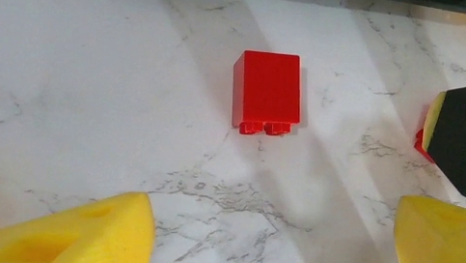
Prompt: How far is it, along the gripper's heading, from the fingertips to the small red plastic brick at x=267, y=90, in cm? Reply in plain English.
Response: The forward distance from the fingertips along the tool axis to the small red plastic brick at x=267, y=90 is 11.0 centimetres.

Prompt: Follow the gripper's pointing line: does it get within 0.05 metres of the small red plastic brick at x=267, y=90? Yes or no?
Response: yes

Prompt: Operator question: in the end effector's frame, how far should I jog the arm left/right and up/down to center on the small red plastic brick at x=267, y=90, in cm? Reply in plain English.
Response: To center the small red plastic brick at x=267, y=90 on the tool axis, the gripper moves 0.5 centimetres to the left and 2.5 centimetres down.

